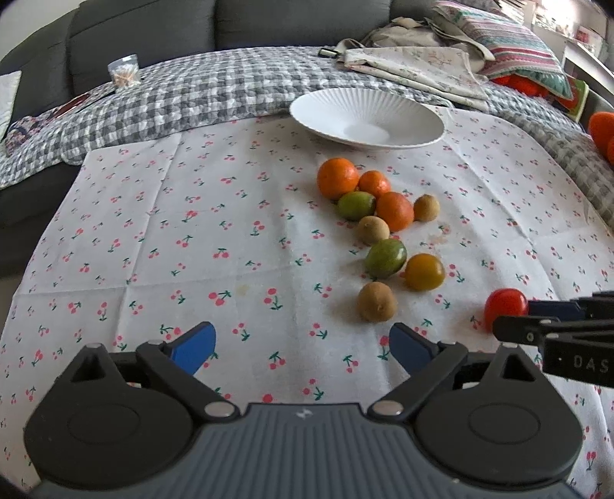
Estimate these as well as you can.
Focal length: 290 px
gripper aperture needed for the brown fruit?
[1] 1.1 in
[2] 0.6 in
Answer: [1] 1.1 in
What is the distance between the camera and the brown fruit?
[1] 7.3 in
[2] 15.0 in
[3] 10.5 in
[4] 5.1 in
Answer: [1] 7.3 in
